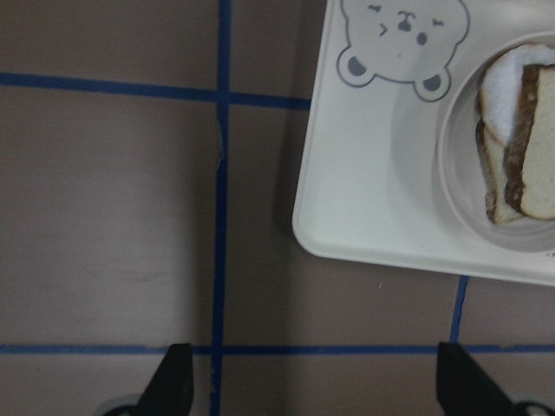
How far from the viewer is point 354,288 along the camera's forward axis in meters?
0.389

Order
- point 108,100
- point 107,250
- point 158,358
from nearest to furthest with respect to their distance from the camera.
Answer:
point 108,100
point 107,250
point 158,358

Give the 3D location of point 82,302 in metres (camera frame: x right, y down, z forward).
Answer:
(-0.175, 0.082, 0.357)

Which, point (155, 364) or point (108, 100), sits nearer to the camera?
point (108, 100)

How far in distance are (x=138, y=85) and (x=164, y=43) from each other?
3.9 centimetres

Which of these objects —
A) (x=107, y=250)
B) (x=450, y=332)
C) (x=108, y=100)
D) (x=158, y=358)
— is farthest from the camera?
(x=450, y=332)

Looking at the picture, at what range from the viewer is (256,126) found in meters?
0.346

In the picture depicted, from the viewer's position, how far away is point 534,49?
1.062 feet

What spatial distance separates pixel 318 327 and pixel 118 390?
0.199 meters

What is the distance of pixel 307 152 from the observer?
352mm

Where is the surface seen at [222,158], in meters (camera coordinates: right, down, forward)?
(-0.050, -0.044, 0.347)

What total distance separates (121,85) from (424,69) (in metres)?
0.257

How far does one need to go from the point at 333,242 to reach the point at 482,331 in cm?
19.5

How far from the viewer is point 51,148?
0.328 m

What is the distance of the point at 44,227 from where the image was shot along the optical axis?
13.35 inches

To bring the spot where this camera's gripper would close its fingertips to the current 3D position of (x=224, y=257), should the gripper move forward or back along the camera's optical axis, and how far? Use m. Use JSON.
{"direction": "forward", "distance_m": 0.206}

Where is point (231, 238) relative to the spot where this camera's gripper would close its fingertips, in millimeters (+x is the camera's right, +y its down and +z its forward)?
(-56, -31, 203)

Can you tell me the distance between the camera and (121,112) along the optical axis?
32.9 centimetres

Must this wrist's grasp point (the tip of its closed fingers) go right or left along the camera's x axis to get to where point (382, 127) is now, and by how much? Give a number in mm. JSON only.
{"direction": "right", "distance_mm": 79}

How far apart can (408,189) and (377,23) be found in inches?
5.79

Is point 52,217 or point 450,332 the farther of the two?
point 450,332

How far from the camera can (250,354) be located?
39.0cm

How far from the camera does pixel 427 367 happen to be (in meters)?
0.418

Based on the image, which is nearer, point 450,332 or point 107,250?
point 107,250

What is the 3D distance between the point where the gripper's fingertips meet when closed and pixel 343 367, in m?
0.271

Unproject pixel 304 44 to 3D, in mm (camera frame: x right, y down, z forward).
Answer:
(21, -138, 337)

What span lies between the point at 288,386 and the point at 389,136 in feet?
0.863
